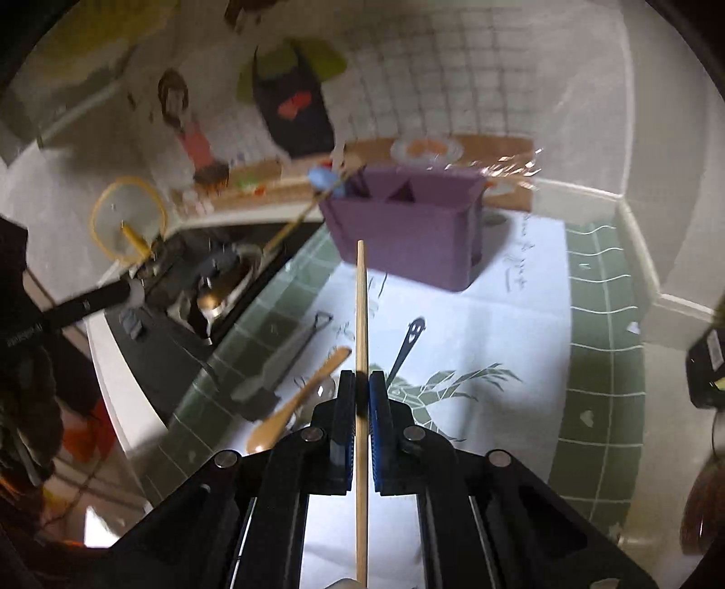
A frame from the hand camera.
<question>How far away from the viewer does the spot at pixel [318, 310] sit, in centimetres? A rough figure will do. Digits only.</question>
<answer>34</answer>
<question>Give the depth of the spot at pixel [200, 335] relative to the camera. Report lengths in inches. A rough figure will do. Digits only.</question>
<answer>13</answer>
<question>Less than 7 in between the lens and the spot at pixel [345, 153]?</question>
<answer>No.</answer>
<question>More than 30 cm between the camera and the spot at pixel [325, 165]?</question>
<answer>Yes.</answer>
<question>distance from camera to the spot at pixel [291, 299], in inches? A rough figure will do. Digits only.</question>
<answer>14</answer>
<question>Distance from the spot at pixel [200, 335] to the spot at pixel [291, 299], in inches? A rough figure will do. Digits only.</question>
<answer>5</answer>
